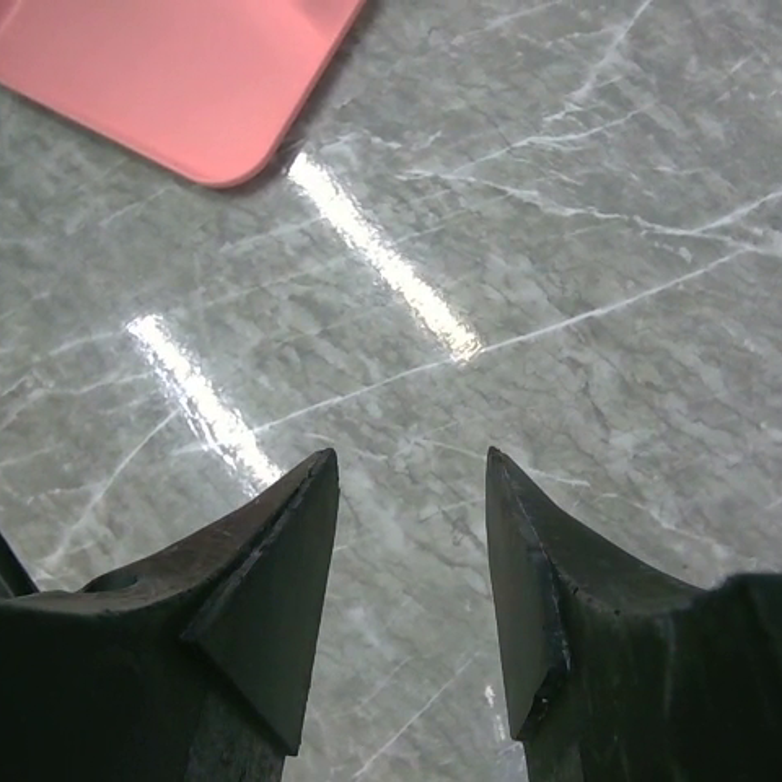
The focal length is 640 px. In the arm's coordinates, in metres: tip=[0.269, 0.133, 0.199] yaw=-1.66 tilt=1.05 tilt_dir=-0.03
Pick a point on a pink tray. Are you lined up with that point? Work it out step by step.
Pink tray: pixel (199, 85)
Where the gripper would land if lowered straight down: (460, 487)
Gap right in the image ≈ -0.157 m
Gap up in the image ≈ 0.238 m
Image right, in the arm's axes = (cos(yaw), sin(yaw)) = (cos(-1.66), sin(-1.66)) = (-0.089, -0.996)
Image up, in the arm's axes = (-sin(yaw), cos(yaw)) = (0.996, -0.089)
Move = gap right · image right + gap up · image up = -0.157 · (-0.089, -0.996) + 0.238 · (0.996, -0.089) = (0.251, 0.135) m
New position = tip + move = (0.269, 0.133) + (0.251, 0.135) = (0.520, 0.268) m
Length of the move = √(0.251² + 0.135²) = 0.285 m
Lined up (within 0.02 m)? 0.285 ≥ 0.02, so no
